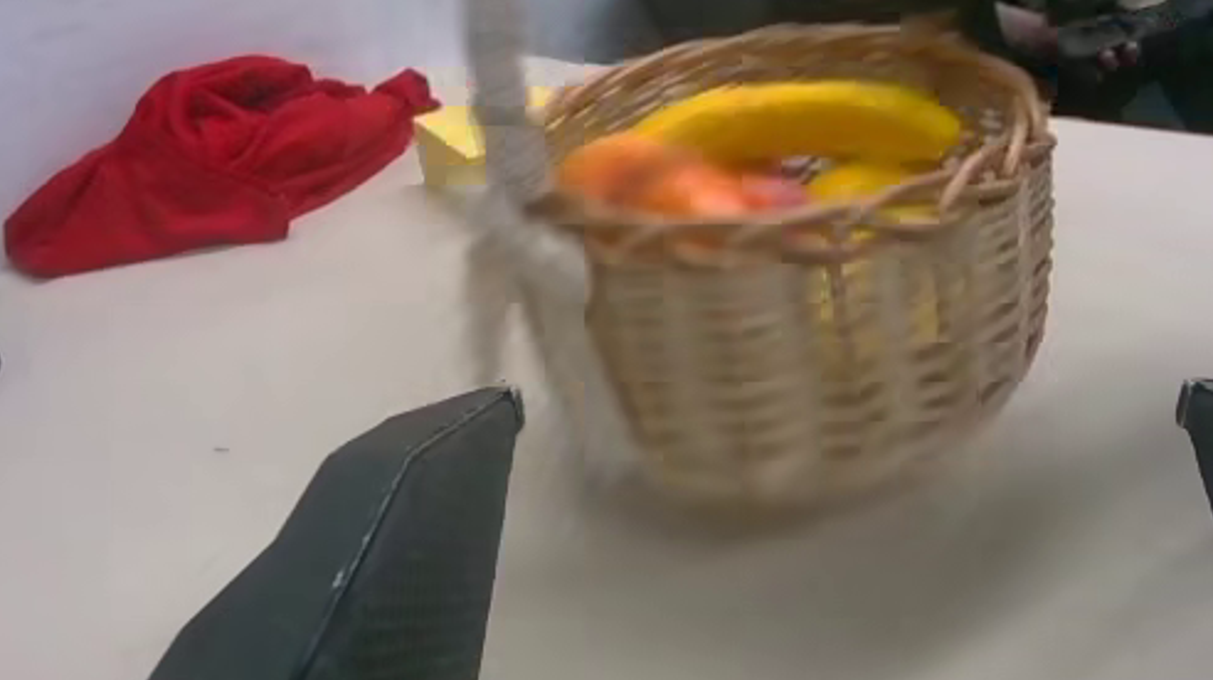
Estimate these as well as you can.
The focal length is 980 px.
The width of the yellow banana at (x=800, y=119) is 2.7 cm.
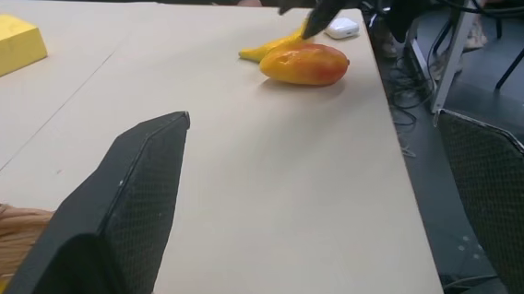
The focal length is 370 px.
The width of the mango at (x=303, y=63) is 5.0 cm.
